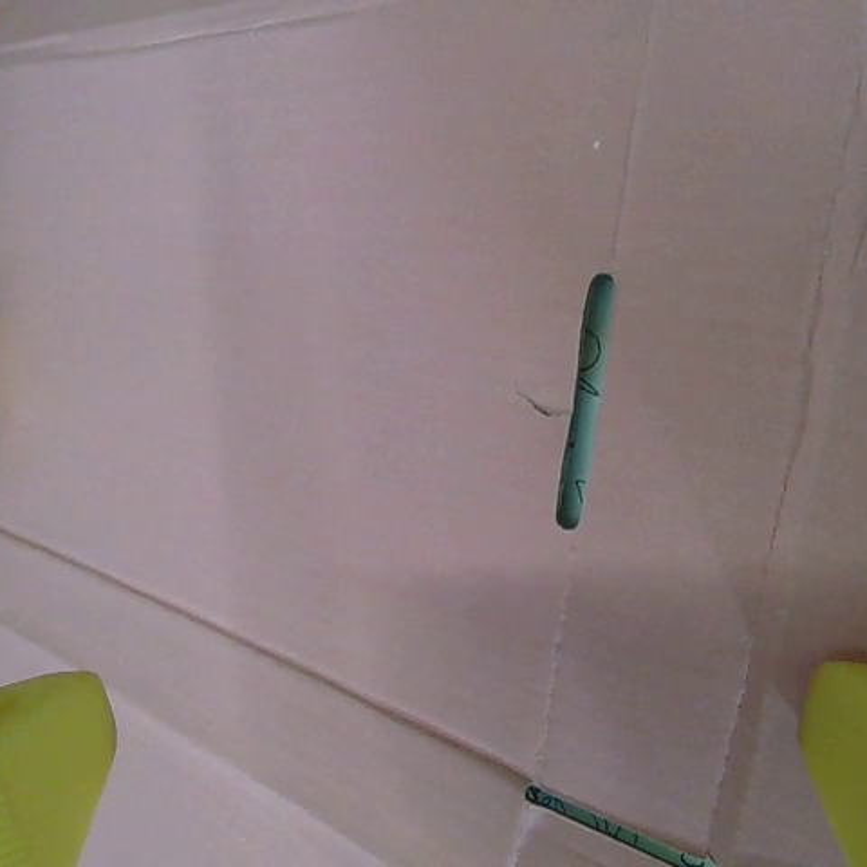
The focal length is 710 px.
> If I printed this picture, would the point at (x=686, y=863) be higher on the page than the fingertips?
No.
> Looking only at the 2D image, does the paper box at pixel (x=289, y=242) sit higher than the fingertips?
Yes.
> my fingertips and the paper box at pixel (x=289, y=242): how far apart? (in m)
Roughly 0.099 m.
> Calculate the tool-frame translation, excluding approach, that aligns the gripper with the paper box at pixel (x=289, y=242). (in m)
0.035 m to the left, 0.045 m up.
